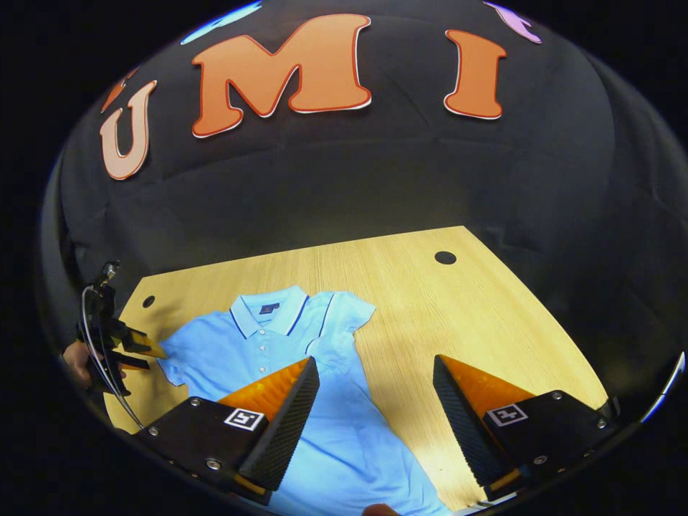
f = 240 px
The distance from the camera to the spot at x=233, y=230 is 0.515 m.
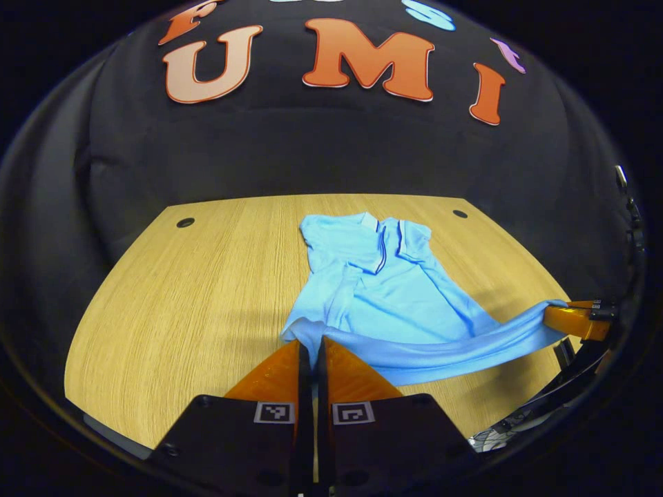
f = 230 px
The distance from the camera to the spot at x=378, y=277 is 0.381 m.
